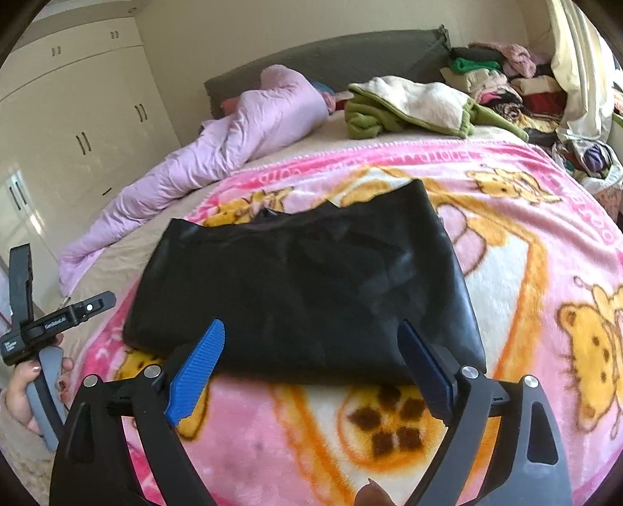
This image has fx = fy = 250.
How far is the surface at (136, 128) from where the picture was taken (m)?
Maybe 1.79 m.

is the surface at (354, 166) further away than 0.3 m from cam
Yes

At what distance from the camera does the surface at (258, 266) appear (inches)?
The depth is 12 in.

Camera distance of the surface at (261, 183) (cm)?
I'd estimate 62 cm.

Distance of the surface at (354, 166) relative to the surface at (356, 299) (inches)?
Around 17 in.

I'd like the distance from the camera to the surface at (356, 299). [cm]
22 cm, roughly.

